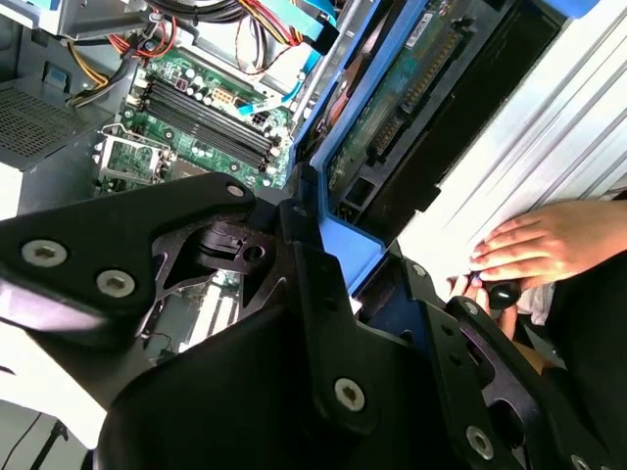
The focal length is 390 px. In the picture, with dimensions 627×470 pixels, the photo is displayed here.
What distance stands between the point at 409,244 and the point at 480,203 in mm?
98

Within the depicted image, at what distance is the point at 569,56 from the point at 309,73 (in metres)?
0.27

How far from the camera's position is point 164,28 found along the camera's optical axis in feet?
1.15

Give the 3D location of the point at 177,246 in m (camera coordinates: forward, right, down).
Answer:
(0.094, -0.033, 0.003)

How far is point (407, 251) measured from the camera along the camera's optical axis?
0.50 metres

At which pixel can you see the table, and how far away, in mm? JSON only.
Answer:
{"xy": [549, 126], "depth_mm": 415}

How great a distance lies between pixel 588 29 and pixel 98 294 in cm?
47.2

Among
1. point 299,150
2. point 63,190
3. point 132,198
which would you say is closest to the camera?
point 132,198

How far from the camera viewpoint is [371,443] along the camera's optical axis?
6.6 cm

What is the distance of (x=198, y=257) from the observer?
0.10m

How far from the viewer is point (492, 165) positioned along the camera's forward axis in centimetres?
44.0

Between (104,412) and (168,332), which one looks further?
(168,332)

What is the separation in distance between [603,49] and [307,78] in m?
0.30

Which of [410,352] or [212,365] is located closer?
[212,365]

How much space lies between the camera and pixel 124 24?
0.30 m

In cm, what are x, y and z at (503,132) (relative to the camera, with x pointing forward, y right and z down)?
(41.9, 20.8, -11.0)

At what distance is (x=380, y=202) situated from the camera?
0.432 ft

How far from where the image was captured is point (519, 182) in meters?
0.45
